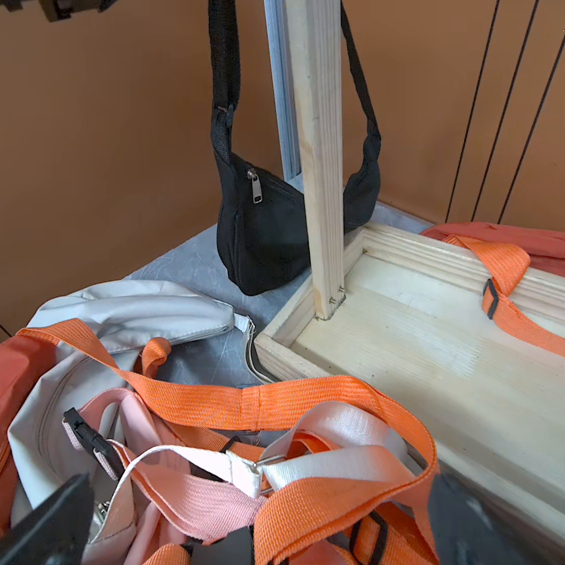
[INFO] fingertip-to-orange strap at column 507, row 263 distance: 39 centimetres
